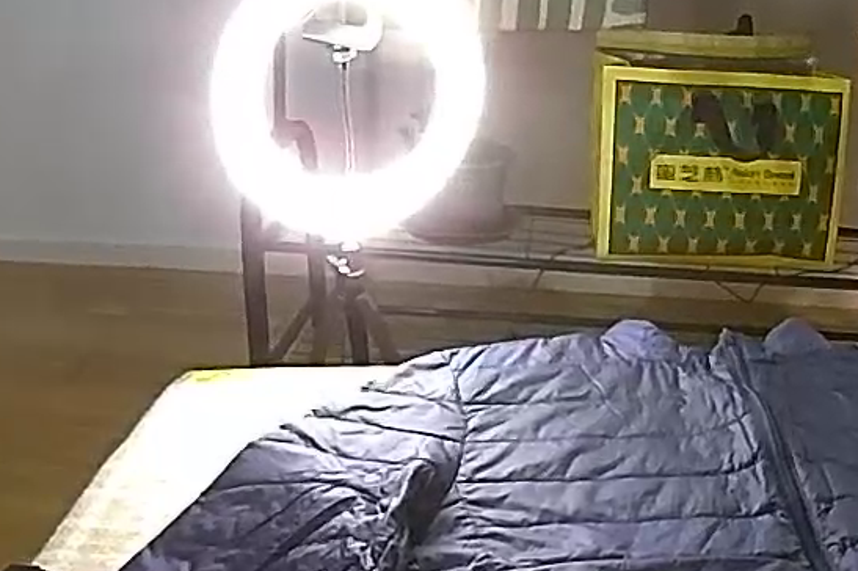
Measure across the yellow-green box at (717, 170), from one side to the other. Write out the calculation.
Actual size ≈ 26.0 cm
Edge pixels: (711, 266), (724, 70)
Apparent size = sqrt((724 - 711)^2 + (266 - 70)^2) = 196 px
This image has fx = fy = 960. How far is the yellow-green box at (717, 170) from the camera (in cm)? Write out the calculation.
Depth = focal length * actual size / apparent size = 960 * 26.0 / 196 = 127.3 cm
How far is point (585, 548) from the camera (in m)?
0.565
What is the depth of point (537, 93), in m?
1.286
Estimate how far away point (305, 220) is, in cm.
86.7
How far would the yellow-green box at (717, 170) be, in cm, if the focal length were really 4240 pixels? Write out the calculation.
Depth = focal length * actual size / apparent size = 4240 * 26.0 / 196 = 562.4 cm
